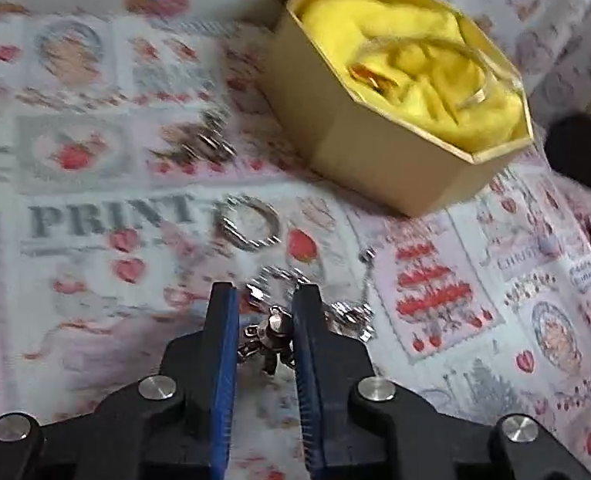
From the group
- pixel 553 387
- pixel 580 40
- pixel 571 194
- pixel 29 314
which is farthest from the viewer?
pixel 580 40

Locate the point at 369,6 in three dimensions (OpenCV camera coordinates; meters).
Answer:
(0.038, -0.113, 0.211)

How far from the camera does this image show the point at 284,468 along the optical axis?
0.120m

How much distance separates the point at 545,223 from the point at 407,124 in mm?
123

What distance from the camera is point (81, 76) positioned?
6.24 inches

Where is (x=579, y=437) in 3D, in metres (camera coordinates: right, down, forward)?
(0.121, 0.088, 0.163)

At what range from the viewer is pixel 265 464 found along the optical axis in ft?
0.390

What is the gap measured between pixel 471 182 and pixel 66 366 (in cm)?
15.9

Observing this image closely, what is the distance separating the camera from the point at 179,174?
15.5 centimetres

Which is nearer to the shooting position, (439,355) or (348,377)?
(348,377)

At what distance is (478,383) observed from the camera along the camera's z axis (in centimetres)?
16.1

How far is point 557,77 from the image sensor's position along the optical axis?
370mm

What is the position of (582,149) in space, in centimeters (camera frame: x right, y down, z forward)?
(7.7, -2.1, 10.8)

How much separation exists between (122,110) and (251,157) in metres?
0.051

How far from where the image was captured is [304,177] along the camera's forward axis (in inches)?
7.01

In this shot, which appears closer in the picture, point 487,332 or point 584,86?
point 487,332

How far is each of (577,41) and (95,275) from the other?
408mm

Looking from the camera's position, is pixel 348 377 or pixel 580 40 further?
pixel 580 40

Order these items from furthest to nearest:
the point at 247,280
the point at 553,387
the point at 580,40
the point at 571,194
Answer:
the point at 580,40 → the point at 571,194 → the point at 553,387 → the point at 247,280

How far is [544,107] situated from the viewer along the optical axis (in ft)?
1.286

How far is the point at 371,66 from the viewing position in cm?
21.6

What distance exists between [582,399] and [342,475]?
6.31 inches

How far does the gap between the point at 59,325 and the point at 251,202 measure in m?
0.076
